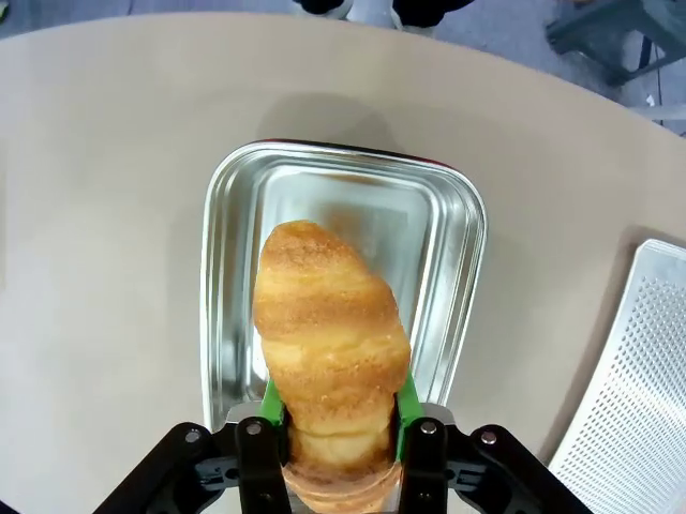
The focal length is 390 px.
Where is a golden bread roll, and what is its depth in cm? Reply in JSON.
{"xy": [330, 327], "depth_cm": 10.8}
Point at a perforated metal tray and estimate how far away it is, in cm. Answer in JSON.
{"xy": [643, 395], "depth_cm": 25.6}
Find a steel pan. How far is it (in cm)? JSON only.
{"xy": [229, 226], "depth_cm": 19.1}
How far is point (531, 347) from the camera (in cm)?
24.3
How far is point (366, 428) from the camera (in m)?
0.108
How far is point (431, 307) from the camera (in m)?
0.221
